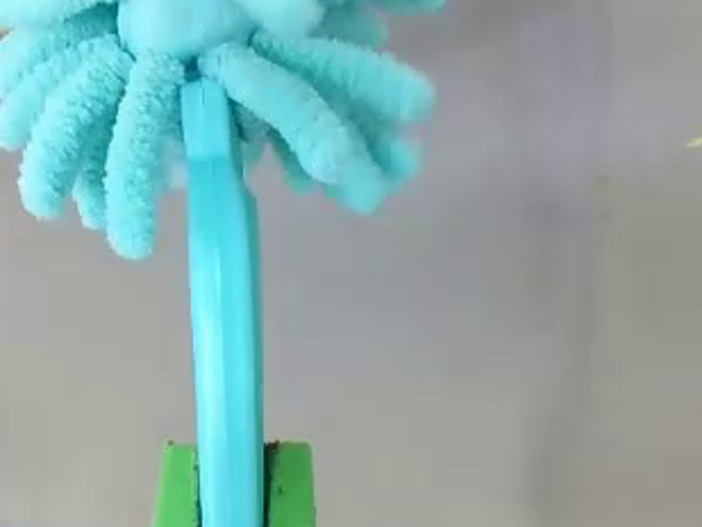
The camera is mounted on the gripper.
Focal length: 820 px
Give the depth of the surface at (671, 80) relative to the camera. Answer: 52.3 centimetres
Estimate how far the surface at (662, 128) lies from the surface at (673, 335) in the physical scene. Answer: 14.3 centimetres
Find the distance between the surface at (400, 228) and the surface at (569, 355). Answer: 15.0 centimetres
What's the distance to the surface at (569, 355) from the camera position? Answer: 57.1 centimetres
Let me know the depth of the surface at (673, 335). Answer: 55.4 centimetres
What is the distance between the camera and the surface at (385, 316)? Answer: 59.2 centimetres
